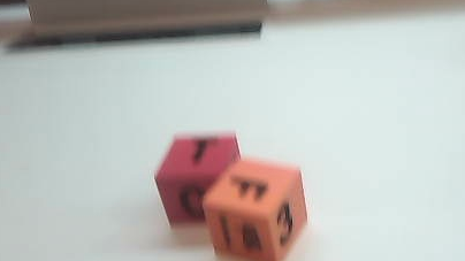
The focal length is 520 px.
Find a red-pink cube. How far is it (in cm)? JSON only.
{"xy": [195, 177], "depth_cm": 37.6}
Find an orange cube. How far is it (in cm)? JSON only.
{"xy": [258, 210], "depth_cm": 33.5}
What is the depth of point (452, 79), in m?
0.549
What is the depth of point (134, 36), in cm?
74.3
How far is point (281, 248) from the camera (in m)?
0.354
